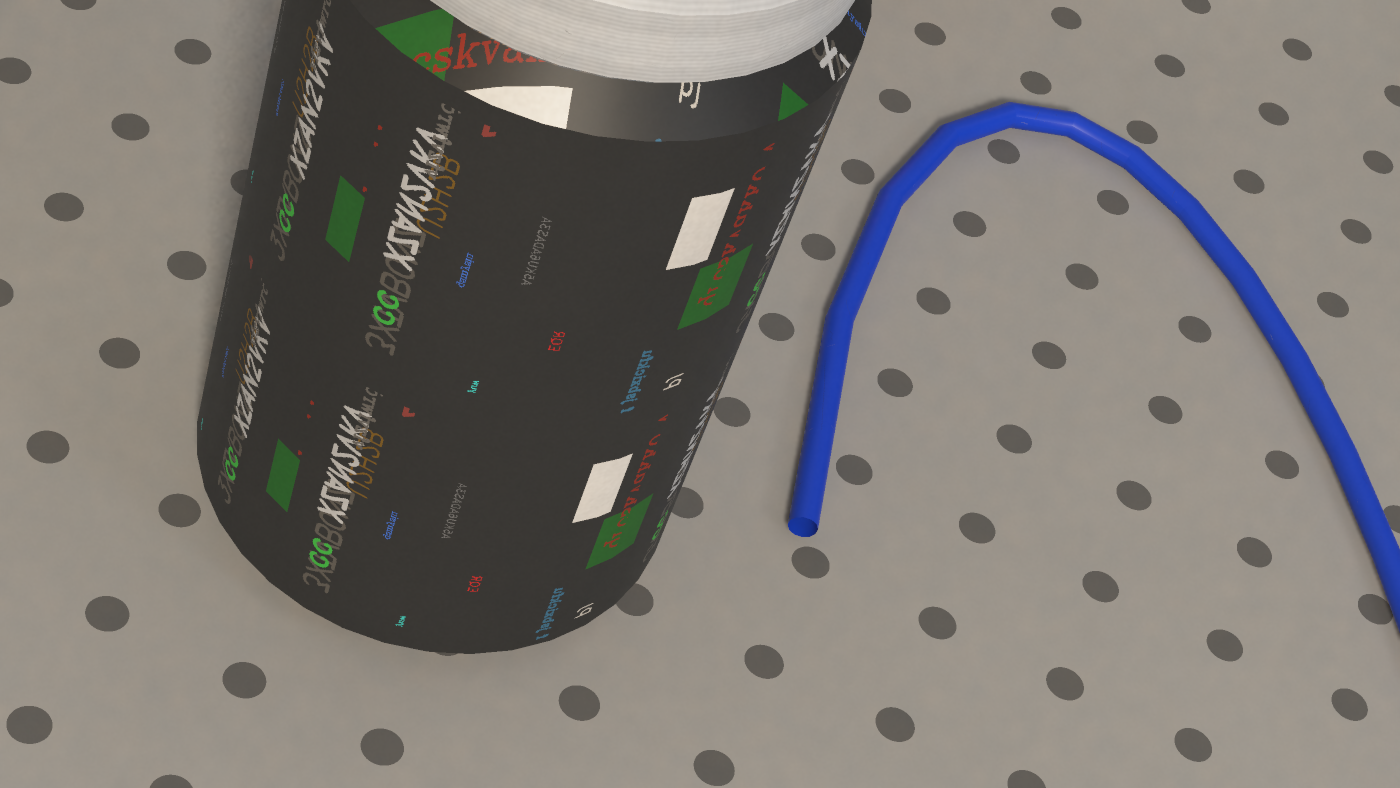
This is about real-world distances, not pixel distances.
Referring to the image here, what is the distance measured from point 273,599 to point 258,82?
110mm

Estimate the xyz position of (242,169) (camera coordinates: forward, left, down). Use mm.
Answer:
(484, 77, -38)

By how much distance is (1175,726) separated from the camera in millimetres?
458

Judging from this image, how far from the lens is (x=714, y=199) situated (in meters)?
0.36

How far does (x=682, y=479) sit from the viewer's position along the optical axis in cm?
42.8

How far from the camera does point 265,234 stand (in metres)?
0.39

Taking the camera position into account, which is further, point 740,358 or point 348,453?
point 740,358

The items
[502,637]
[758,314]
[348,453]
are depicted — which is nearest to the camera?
[348,453]

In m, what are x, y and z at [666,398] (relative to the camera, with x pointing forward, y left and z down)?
(0.392, 0.005, 0.001)

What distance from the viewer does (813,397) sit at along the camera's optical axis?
47.9 centimetres

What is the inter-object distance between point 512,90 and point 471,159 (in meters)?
0.01

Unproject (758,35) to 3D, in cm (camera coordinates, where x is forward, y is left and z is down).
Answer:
(34.1, -0.7, -4.3)

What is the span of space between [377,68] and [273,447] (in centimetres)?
7.7

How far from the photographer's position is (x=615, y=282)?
1.195 feet

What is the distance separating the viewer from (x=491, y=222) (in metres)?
0.36

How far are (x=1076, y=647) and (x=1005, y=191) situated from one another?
0.10 m

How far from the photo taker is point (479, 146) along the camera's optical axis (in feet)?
1.14

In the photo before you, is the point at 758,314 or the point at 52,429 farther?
the point at 758,314

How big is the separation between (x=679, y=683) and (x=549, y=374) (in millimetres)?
79

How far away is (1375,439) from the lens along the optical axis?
51.3cm

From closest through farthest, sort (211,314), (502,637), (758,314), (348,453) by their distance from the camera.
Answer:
(348,453)
(502,637)
(211,314)
(758,314)

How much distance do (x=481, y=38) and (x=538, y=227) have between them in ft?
0.09
